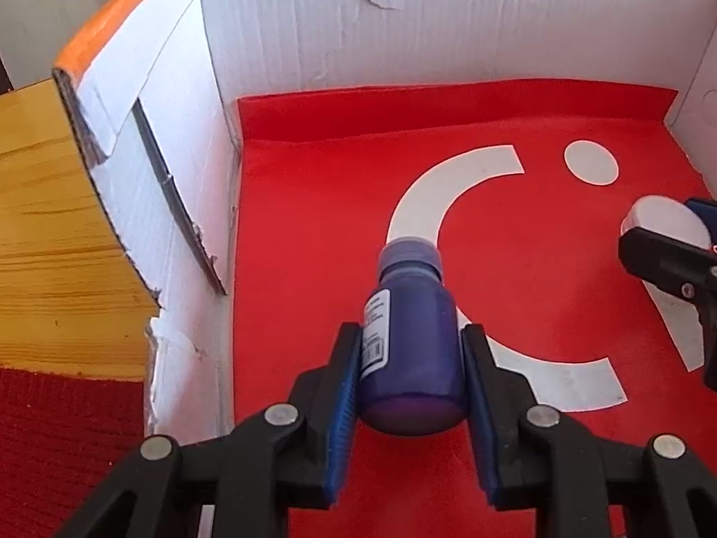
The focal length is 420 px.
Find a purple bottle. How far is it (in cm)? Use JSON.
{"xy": [412, 362], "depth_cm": 9.6}
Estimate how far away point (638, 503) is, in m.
0.060
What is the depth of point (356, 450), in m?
0.119
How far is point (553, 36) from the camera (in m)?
0.185
